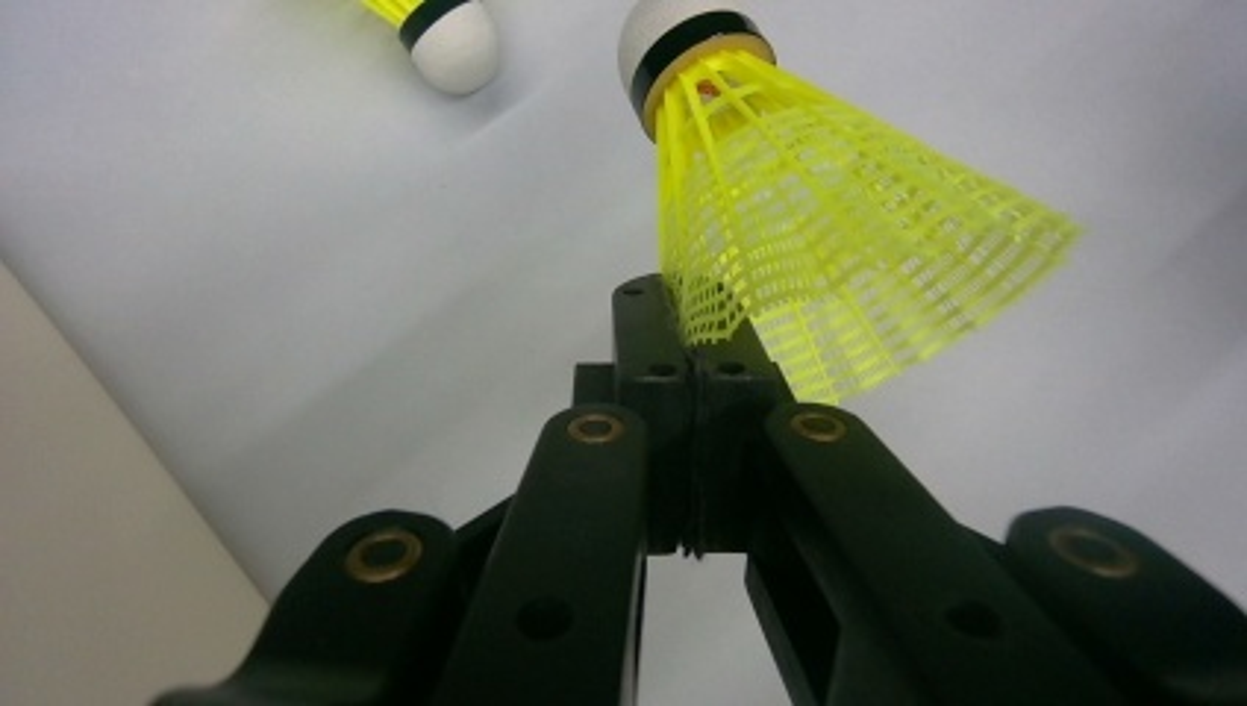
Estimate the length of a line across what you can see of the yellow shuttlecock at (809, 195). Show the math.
Real size ≈ 3.8 cm
Endpoints: (718, 340), (861, 113)
Size in pixels = √((861 - 718)² + (340 - 113)²) = 268 px
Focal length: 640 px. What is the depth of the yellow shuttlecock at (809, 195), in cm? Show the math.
Distance from the camera = focal length × real size / size in pixels = 640 × 3.8 / 268 = 9.1 cm
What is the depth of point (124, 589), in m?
0.170
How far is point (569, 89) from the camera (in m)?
0.207
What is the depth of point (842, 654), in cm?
5.9
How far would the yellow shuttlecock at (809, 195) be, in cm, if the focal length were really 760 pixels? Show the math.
Distance from the camera = focal length × real size / size in pixels = 760 × 3.8 / 268 = 10.8 cm
